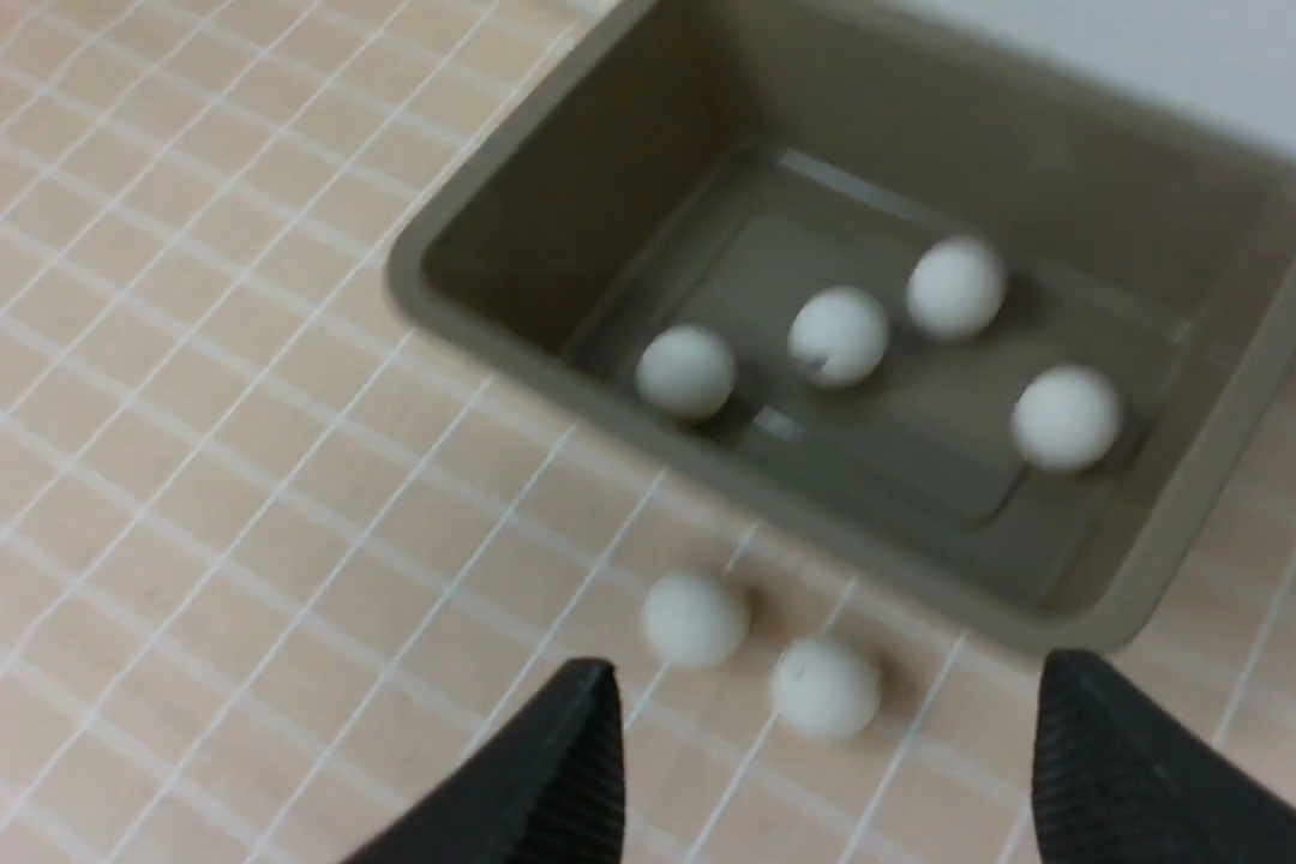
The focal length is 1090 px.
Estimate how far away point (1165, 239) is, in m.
0.446
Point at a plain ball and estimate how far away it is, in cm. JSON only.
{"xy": [1069, 403], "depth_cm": 42.2}
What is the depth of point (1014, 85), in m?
0.430
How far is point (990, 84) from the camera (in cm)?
43.6
